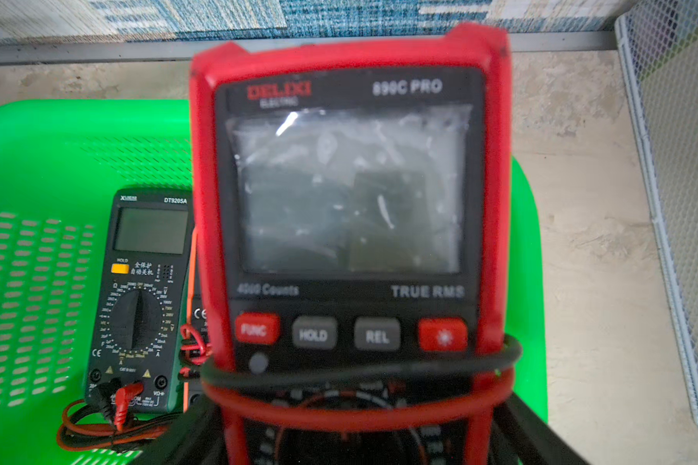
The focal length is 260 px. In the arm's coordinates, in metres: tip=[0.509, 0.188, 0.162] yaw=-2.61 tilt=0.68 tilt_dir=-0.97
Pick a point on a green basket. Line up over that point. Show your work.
Green basket: pixel (71, 150)
Going straight down, the gripper lands at: (359, 379)
Error right in the image ≈ -0.218 m
Error up in the image ≈ 0.122 m
Image right, in the arm's axes = (cos(yaw), sin(yaw)) = (cos(-2.61), sin(-2.61)) = (-0.862, -0.507)
Image up, in the arm's axes = (-sin(yaw), cos(yaw)) = (0.507, -0.862)
Move = error right × image right + error up × image up = -0.218 × (-0.862, -0.507) + 0.122 × (0.507, -0.862) = (0.250, 0.005) m
New position = tip + move = (0.509, 0.188) + (0.250, 0.005) = (0.759, 0.193) m
Length of the move = √(0.250² + 0.005²) = 0.250 m
Lined up to begin with (within 0.02 m)? 0.250 ≥ 0.02, so no
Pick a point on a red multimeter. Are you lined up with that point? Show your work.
Red multimeter: pixel (351, 142)
Going straight down, the gripper lands at: (359, 379)
Error right in the image ≈ -0.001 m
Error up in the image ≈ 0.064 m
Image right, in the arm's axes = (cos(yaw), sin(yaw)) = (cos(-2.61), sin(-2.61)) = (-0.862, -0.507)
Image up, in the arm's axes = (-sin(yaw), cos(yaw)) = (0.507, -0.862)
Move = error right × image right + error up × image up = -0.001 × (-0.862, -0.507) + 0.064 × (0.507, -0.862) = (0.033, -0.055) m
New position = tip + move = (0.509, 0.188) + (0.033, -0.055) = (0.542, 0.133) m
Length of the move = √(0.033² + (-0.055)²) = 0.064 m
Lined up (within 0.02 m)? 0.064 ≥ 0.02, so no
